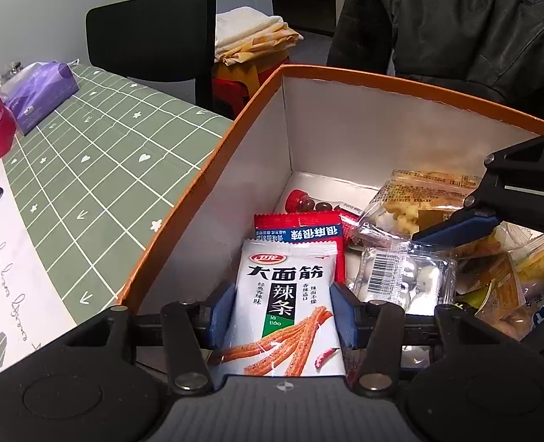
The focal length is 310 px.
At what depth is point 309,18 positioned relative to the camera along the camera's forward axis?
2.285m

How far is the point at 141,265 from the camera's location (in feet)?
0.405

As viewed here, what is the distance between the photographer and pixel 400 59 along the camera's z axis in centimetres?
45.9

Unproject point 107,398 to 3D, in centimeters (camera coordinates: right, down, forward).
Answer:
(-3.4, 3.6, 5.0)

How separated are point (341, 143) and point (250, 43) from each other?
2.200ft

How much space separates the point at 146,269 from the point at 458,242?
0.518 feet

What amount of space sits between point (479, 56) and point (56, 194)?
0.683 metres

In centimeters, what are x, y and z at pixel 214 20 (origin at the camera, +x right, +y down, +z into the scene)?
(-9.9, -32.9, 43.5)

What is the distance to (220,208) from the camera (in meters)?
0.177

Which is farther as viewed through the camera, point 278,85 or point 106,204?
point 106,204

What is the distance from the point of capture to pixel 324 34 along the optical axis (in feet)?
7.018

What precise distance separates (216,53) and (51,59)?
0.496 m

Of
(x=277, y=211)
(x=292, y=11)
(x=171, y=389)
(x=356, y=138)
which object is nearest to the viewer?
(x=171, y=389)

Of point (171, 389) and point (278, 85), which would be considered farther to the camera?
point (278, 85)

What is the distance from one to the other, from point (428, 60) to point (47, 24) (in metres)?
0.936

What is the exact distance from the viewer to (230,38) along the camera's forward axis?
2.506ft

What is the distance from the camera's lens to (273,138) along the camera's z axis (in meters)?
0.231

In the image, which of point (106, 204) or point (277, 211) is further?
point (106, 204)

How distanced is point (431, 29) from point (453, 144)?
1.151 ft

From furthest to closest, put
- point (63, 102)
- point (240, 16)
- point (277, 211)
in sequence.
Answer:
point (240, 16), point (63, 102), point (277, 211)

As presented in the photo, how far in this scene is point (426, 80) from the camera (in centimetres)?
45.1

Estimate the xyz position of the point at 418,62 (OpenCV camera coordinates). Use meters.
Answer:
(0.244, -0.267, 0.440)

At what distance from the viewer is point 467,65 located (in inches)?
16.13
